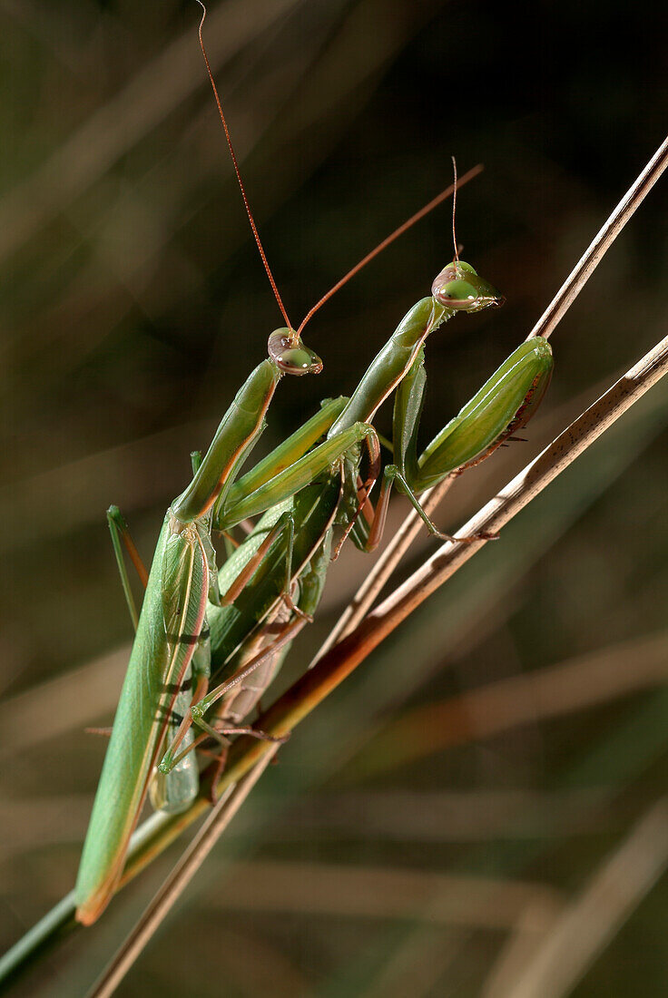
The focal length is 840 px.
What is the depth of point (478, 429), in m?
0.068
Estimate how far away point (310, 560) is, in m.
0.079
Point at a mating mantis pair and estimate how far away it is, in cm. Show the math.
Position in the image: (279, 550)
Opposite edges: (76, 892), (475, 270)
Apparent size = sqrt((475 - 76)^2 + (892 - 270)^2) = 739 px
Actual size ≈ 6.6 cm
Distance from the camera = focal length * actual size / apparent size = 840 * 6.6 / 739 = 7.5 cm
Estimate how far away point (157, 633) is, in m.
0.075
